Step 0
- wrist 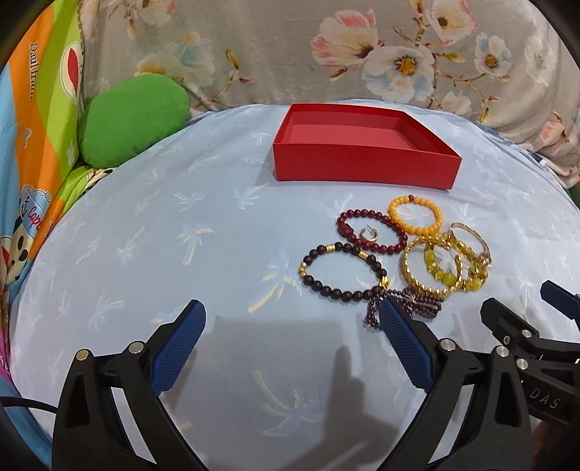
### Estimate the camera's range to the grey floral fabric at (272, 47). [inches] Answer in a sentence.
The distance between the lens and the grey floral fabric at (272, 47) is 16.8 in.

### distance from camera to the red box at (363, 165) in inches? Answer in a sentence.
Seen from the camera, the red box at (363, 165) lies at a depth of 9.4 in.

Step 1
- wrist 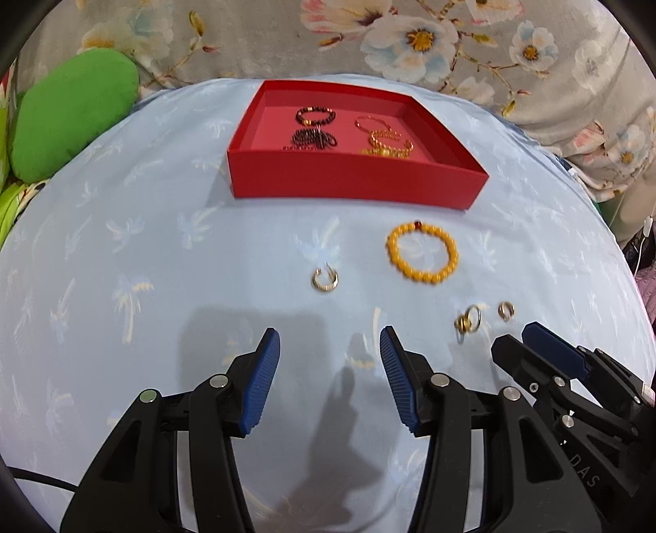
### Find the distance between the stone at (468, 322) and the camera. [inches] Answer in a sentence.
The stone at (468, 322) sits 6.6 in from the camera.

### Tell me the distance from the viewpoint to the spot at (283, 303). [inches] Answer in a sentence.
The depth of the spot at (283, 303) is 6.4 in.

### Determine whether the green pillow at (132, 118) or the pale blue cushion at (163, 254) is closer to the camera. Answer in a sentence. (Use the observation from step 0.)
Between the green pillow at (132, 118) and the pale blue cushion at (163, 254), the one more in the foreground is the pale blue cushion.

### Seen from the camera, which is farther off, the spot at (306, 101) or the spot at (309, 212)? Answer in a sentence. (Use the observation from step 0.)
From the camera's viewpoint, the farther of the spot at (306, 101) and the spot at (309, 212) is the spot at (306, 101).

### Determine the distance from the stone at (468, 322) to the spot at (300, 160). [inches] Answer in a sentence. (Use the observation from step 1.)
Measured point to point, the stone at (468, 322) and the spot at (300, 160) are 7.0 in apart.

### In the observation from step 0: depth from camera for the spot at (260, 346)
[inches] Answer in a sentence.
The spot at (260, 346) is at a depth of 5.4 in.

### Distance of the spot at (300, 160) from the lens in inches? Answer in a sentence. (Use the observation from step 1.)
The depth at the spot at (300, 160) is 7.1 in.

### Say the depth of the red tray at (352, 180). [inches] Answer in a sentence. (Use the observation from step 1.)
The photo places the red tray at (352, 180) at a depth of 7.9 in.

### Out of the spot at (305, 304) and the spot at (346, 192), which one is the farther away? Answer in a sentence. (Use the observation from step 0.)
Between the spot at (305, 304) and the spot at (346, 192), the greater distance from the camera belongs to the spot at (346, 192).

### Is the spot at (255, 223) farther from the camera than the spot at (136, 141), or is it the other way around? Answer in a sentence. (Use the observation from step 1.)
Of the spot at (255, 223) and the spot at (136, 141), the one sitting further away is the spot at (136, 141).

